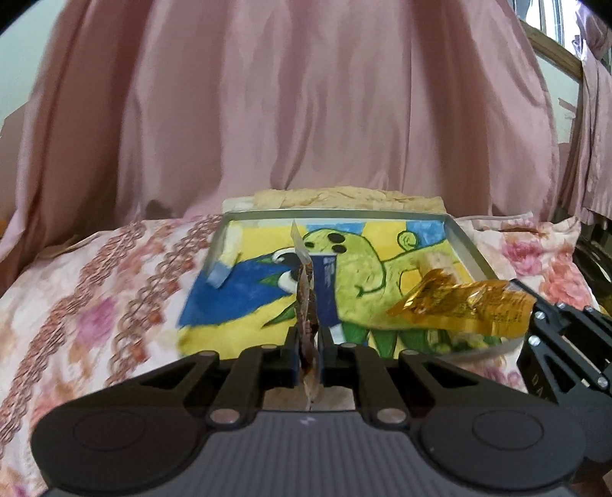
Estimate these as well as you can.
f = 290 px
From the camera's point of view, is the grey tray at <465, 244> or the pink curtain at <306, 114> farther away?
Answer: The pink curtain, it's more distant.
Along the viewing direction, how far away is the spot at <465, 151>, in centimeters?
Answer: I'd estimate 47.7 cm.
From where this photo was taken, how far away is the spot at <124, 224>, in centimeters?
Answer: It's about 56.1 cm away.
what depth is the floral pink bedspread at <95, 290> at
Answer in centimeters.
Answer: Maybe 33.8 cm.
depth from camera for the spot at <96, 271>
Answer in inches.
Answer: About 14.4 in from the camera.
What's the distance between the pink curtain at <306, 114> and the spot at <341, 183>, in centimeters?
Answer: Approximately 16.7 cm.
